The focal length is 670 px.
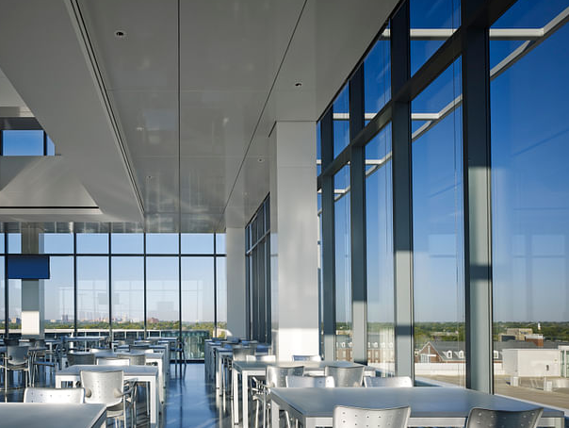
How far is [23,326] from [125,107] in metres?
12.1

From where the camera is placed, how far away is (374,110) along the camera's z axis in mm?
6766

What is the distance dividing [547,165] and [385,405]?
166 centimetres

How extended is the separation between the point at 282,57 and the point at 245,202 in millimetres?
8299

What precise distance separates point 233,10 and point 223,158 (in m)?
5.23

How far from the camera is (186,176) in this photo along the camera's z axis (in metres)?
11.8

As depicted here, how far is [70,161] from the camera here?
8.81 metres

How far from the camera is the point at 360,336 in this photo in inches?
299

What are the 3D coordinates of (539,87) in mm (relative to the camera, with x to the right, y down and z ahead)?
(1461, -726, 3822)

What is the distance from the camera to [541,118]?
3.79 m

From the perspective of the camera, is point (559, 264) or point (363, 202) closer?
point (559, 264)

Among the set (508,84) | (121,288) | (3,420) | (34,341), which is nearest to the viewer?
(3,420)

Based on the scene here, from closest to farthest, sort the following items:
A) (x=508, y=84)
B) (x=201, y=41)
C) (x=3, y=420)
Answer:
(x=3, y=420)
(x=508, y=84)
(x=201, y=41)

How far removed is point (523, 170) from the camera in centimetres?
397

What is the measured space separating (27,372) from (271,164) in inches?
268

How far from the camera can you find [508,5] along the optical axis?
4.10 meters

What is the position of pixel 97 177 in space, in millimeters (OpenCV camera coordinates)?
(-2747, -533, 9782)

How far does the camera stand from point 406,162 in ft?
19.9

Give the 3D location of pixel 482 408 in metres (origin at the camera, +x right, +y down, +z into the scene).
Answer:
(0.94, 0.92, 3.16)

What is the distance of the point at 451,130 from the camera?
5.05 meters

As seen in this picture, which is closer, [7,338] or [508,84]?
[508,84]

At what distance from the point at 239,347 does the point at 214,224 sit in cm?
817
